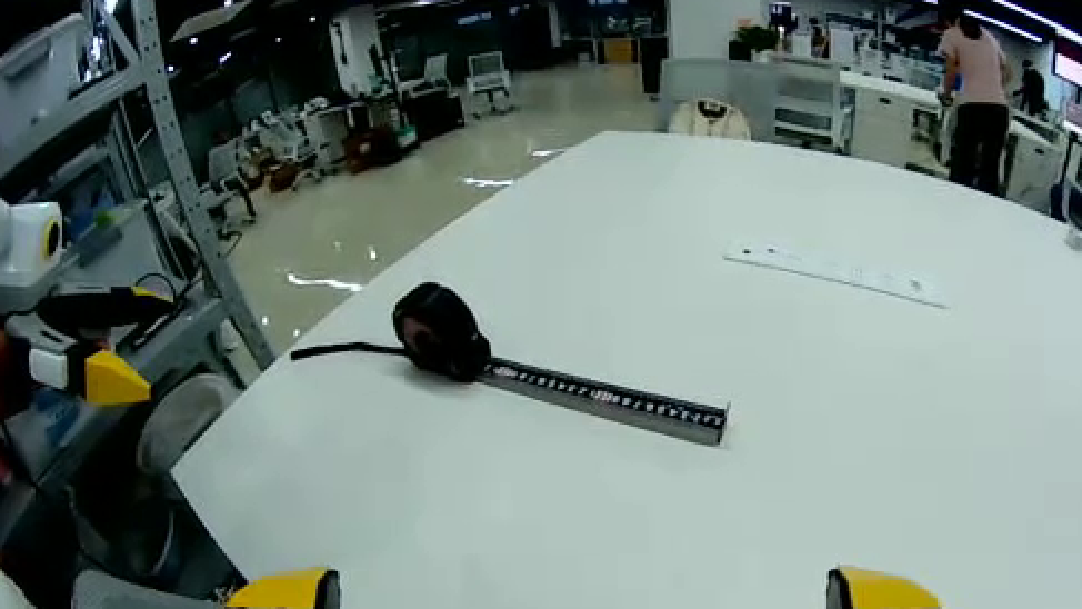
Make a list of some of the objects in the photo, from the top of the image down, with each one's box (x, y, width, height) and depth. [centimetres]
- green potted plant: [729, 24, 51, 36]; 284.5 cm
- white office chair: [467, 51, 46, 67]; 490.4 cm
- white office chair: [422, 53, 29, 34]; 482.7 cm
- white office chair: [655, 58, 125, 84]; 142.7 cm
- white office chair: [775, 60, 76, 91]; 234.9 cm
- white office chair: [200, 138, 58, 100]; 327.5 cm
- white power strip: [724, 242, 222, 65]; 56.3 cm
- black tape measure: [291, 282, 436, 163]; 39.9 cm

